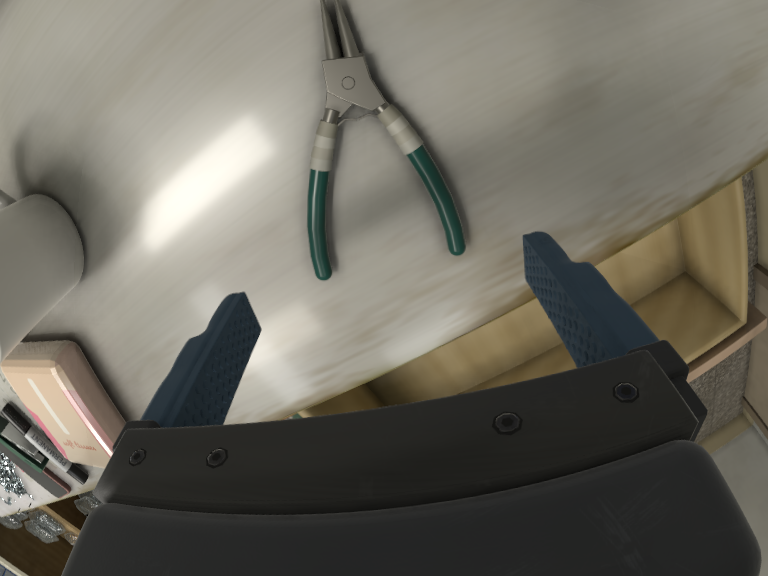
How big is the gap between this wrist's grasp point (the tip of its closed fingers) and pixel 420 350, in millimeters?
111

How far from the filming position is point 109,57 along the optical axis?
0.513ft

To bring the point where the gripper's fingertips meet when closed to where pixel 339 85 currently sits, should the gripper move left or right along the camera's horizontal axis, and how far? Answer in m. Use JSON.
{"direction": "left", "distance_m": 0.021}

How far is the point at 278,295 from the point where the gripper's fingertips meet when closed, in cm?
10.2

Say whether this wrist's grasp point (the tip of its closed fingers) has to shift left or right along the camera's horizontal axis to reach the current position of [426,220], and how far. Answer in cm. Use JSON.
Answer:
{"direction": "right", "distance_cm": 2.3}

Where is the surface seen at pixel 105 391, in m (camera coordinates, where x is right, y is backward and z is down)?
(-0.244, -0.278, 0.091)

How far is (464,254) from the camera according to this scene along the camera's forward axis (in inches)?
8.64

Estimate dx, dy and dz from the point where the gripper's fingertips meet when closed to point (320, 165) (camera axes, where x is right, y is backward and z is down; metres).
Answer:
(-0.031, -0.031, -0.058)

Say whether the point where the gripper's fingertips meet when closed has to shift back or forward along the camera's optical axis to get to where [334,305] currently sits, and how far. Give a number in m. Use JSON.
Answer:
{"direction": "forward", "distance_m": 0.083}

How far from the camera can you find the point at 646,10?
0.472 feet

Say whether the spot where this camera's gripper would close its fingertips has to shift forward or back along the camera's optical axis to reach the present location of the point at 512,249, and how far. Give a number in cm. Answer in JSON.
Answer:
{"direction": "forward", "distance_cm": 6.5}

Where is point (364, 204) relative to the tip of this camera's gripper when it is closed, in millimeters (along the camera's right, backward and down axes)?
(-10, -52, -43)

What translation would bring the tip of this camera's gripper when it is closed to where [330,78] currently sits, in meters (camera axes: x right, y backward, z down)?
(-0.025, -0.012, -0.096)

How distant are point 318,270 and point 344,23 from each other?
0.422 ft

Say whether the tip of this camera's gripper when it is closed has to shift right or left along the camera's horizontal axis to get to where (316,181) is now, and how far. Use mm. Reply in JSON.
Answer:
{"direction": "left", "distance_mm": 33}

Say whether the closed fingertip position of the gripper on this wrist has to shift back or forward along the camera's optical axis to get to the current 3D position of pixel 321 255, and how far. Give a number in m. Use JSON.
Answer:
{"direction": "forward", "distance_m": 0.056}

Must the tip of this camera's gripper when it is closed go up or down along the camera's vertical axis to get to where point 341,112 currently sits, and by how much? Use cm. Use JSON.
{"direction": "up", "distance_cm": 8.3}

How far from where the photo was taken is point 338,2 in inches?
5.83
